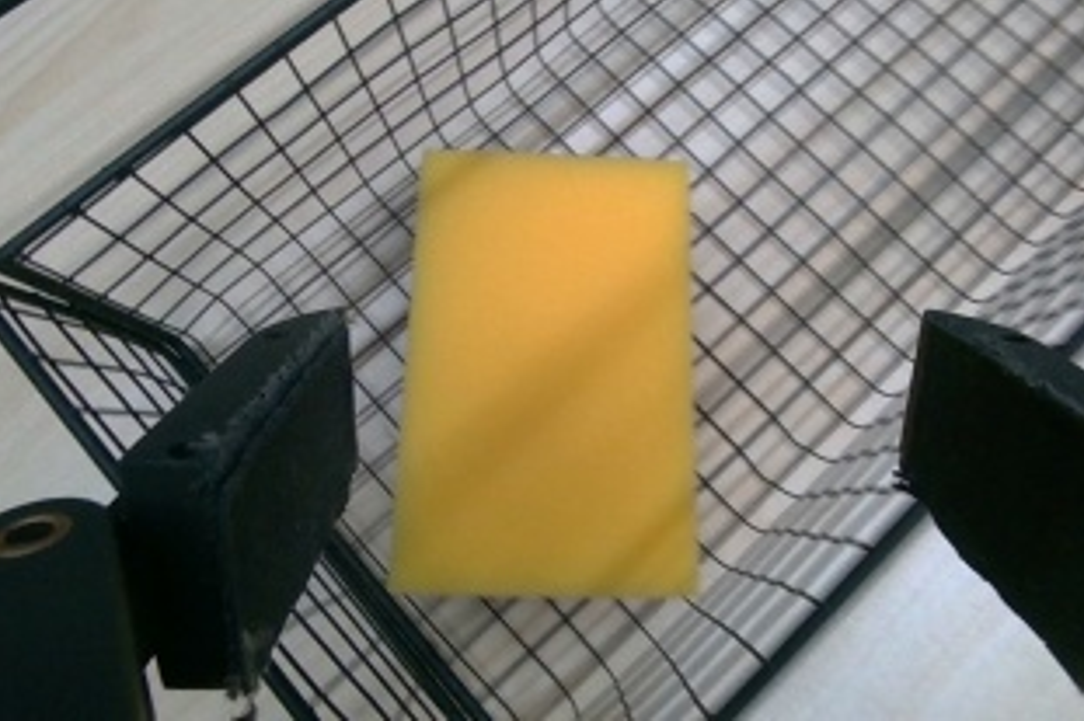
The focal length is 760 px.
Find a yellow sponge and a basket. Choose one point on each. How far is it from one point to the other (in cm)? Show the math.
Yellow sponge: at (545, 423), depth ~ 17.2 cm
Basket: at (963, 78), depth ~ 23.5 cm
Offset in the image plane ~ 16.2 cm
Depth offset = 23.5 - 17.2 = 6.3 cm
Straight-line distance = sqrt(offset in the image plane**2 + depth offset**2) = sqrt(16.2**2 + 6.3**2) = 17.4 cm
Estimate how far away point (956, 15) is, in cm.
24.1
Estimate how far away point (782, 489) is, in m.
0.204
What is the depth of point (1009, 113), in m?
0.233
